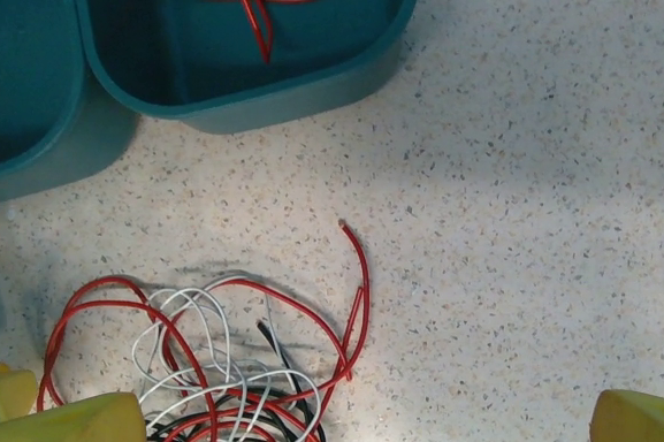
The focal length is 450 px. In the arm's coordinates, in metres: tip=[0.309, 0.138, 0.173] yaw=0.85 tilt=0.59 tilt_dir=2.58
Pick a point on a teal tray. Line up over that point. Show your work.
Teal tray: pixel (175, 54)
Spot straight below the gripper: (395, 344)
Offset right in the image: about -0.132 m
Offset up in the image: about 0.176 m
Image right, in the arm's axes = (cos(yaw), sin(yaw)) = (cos(0.85), sin(0.85)) = (0.660, 0.751)
Image up, in the arm's axes = (-sin(yaw), cos(yaw)) = (-0.751, 0.660)
Move = offset right * image right + offset up * image up = -0.132 * (0.660, 0.751) + 0.176 * (-0.751, 0.660) = (-0.219, 0.017) m
New position = tip + move = (0.309, 0.138) + (-0.219, 0.017) = (0.090, 0.155) m
Length of the move = sqrt((-0.219)^2 + 0.017^2) = 0.220 m
Lined up already (within 0.02 m)? 0.220 >= 0.02, so no
